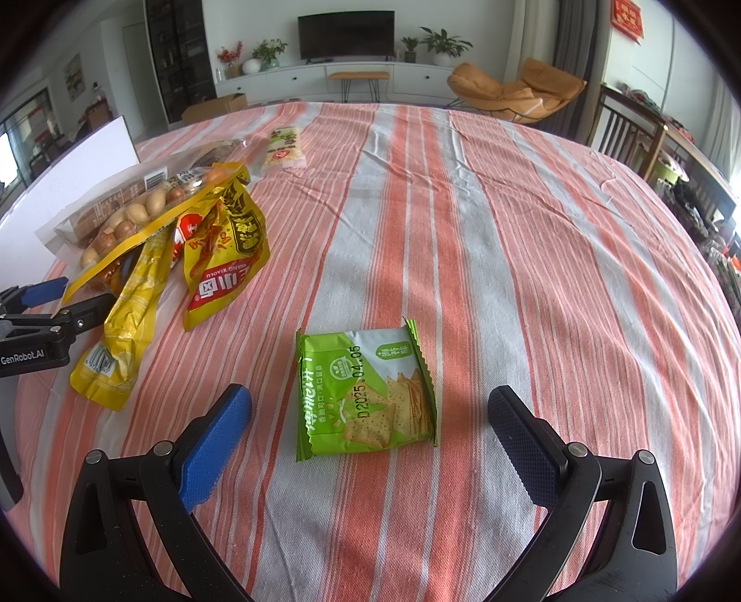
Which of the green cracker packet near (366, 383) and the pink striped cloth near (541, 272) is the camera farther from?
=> the pink striped cloth
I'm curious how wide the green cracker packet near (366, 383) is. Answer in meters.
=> 0.051 meters
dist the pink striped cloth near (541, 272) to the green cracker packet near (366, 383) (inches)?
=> 5.2 inches
